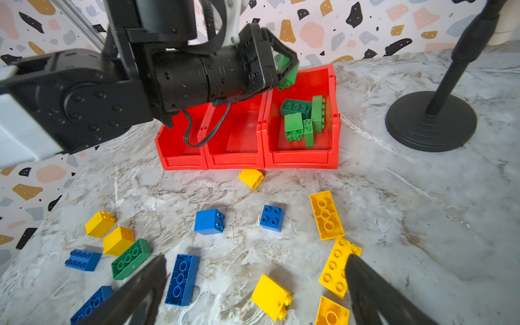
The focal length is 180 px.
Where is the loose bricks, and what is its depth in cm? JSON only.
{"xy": [209, 222], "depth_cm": 30.7}
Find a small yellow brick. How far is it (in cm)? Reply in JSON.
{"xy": [251, 177], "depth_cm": 34.3}
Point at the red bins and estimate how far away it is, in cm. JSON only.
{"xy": [233, 163], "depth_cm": 34.9}
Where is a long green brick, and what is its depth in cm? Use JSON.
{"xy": [130, 259], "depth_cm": 33.3}
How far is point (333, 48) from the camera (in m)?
0.453
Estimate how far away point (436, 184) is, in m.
0.258
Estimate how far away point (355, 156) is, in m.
0.316
